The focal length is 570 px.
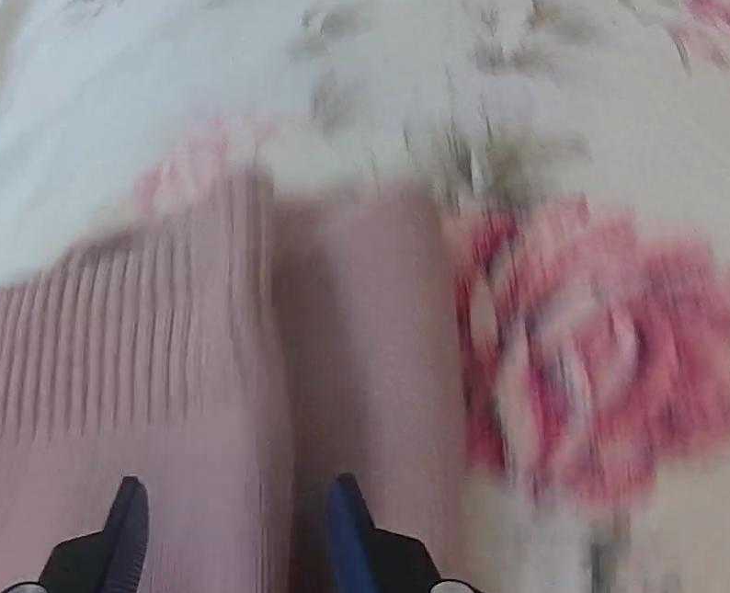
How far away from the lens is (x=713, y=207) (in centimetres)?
17.2

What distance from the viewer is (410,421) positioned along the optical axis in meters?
0.163

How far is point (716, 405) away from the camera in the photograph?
146 millimetres

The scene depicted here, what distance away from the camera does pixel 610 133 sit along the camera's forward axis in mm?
193

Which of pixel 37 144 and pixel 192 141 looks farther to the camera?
pixel 37 144

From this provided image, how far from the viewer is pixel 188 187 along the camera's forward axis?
9.52 inches

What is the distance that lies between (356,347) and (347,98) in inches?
4.58

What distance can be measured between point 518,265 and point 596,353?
39mm

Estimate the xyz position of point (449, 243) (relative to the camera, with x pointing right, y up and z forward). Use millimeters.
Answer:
(30, 19, 196)

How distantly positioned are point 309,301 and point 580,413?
0.093 meters

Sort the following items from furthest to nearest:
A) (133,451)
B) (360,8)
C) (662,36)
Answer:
(360,8) > (662,36) > (133,451)

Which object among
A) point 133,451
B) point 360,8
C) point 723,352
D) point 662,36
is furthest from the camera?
point 360,8

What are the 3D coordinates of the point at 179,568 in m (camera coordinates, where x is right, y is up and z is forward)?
(-0.057, -0.089, 0.161)

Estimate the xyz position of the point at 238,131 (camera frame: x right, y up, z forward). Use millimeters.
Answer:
(-55, 75, 244)

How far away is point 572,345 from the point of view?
16.8cm

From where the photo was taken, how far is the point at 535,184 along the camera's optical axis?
19.3 cm

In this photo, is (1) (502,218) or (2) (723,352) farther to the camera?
(1) (502,218)

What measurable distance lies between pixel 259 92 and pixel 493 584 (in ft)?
0.730

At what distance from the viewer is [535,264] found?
18.3 centimetres

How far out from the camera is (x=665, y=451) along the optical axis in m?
0.147

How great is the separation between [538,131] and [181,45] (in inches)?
7.96

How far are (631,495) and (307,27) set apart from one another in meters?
0.241

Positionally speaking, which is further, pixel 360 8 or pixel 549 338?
pixel 360 8
